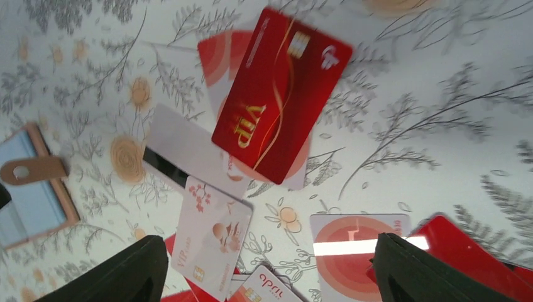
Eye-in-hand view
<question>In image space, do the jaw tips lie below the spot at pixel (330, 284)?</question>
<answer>no</answer>
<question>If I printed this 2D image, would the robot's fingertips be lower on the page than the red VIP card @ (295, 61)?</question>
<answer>yes</answer>
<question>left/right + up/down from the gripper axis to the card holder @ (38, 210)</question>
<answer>left by 23.1cm, then down by 9.2cm</answer>
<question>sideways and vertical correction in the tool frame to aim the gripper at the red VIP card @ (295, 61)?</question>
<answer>right by 1.0cm, then up by 5.4cm</answer>
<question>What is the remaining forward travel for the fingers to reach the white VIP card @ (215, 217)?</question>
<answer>7.7cm</answer>
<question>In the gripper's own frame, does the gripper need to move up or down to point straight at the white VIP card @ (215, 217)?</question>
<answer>down</answer>
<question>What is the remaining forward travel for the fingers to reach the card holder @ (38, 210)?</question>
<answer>13.5cm</answer>
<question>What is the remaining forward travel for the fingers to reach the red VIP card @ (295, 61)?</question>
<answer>7.9cm</answer>
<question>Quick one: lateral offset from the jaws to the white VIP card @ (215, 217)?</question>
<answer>left by 4.0cm</answer>
